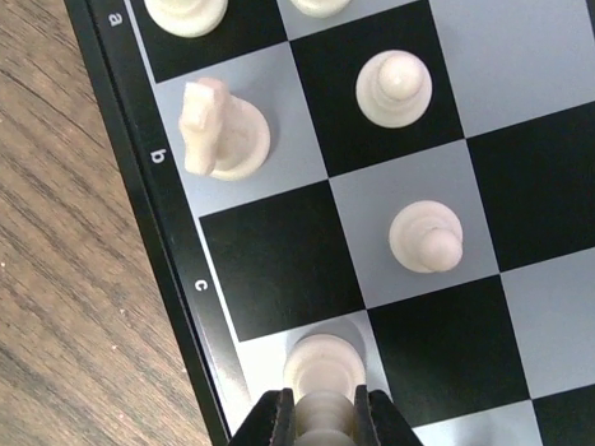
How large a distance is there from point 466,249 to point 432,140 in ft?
0.084

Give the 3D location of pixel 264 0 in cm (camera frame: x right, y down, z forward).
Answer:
(-0.7, -4.9, 11.1)

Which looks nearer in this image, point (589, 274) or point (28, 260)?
point (589, 274)

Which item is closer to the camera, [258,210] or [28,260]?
[258,210]

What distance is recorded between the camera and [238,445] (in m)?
0.069

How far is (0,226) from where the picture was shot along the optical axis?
139 millimetres

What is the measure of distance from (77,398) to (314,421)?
0.294 feet

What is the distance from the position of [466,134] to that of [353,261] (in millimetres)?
38

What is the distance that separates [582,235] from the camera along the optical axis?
109 mm

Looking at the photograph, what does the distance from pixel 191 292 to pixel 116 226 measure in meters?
0.034

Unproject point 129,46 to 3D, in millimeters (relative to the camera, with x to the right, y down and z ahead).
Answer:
(-38, -40, 115)

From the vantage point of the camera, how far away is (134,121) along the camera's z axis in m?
0.116

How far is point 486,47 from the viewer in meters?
0.107

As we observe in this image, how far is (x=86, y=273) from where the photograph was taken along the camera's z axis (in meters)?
0.139

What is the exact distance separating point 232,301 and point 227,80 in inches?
1.99

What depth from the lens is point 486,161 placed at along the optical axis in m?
0.109

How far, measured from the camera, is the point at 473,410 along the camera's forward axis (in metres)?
0.115

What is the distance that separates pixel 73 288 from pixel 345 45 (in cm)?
9.7

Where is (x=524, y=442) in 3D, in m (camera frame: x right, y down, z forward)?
(0.054, 0.053, 0.115)

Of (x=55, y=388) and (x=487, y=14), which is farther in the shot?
(x=55, y=388)

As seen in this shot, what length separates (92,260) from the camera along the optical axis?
0.138 meters
